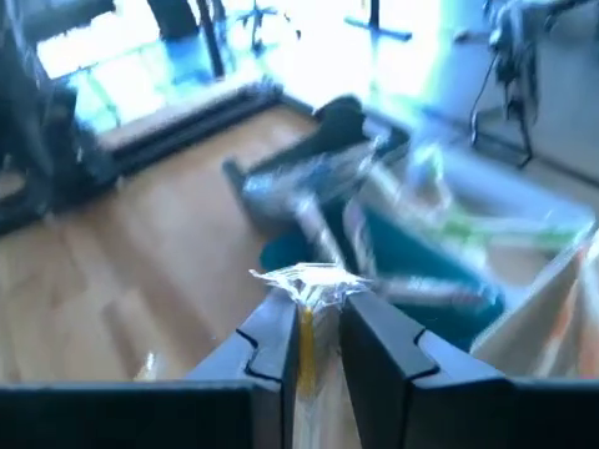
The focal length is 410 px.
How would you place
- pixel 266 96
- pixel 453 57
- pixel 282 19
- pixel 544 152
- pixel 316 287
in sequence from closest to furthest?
1. pixel 316 287
2. pixel 266 96
3. pixel 544 152
4. pixel 453 57
5. pixel 282 19

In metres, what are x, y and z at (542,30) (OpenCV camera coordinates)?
(1.663, -1.332, 2.811)

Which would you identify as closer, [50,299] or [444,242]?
[444,242]

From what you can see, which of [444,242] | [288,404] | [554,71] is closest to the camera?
[288,404]

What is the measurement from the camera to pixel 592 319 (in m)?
0.286

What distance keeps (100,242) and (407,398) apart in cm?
52.6

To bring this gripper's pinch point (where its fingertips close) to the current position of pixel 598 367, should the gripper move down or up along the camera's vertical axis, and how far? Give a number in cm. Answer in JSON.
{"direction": "down", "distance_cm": 7.6}

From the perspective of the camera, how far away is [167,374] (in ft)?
1.210

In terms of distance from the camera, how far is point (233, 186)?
1.501 ft

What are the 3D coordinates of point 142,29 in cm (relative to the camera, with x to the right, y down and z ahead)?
(-130.6, -162.8, 329.1)

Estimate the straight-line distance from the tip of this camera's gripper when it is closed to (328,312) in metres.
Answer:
0.013

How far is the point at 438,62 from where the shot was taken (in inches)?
103.87

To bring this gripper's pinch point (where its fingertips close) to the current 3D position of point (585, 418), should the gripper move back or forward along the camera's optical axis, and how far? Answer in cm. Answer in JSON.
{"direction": "back", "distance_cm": 7.4}

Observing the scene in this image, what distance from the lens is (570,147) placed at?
189.0 cm

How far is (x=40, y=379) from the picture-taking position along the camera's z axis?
0.377 meters

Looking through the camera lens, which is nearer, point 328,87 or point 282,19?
point 328,87

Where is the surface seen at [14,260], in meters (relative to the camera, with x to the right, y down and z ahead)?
(-0.369, 0.046, 0.504)

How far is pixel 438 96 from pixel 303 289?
2489 millimetres

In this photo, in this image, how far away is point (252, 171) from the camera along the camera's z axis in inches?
19.70

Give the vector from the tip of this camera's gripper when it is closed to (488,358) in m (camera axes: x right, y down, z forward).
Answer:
(0.120, 0.071, 0.164)

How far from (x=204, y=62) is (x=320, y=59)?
2.915 ft

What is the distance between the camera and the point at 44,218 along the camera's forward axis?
1.810ft

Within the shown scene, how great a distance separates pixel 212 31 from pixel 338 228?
2.466m

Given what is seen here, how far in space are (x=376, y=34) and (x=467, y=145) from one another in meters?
1.574

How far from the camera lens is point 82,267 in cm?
48.0

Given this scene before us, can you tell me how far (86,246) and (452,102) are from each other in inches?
87.01

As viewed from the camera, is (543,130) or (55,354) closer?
(55,354)
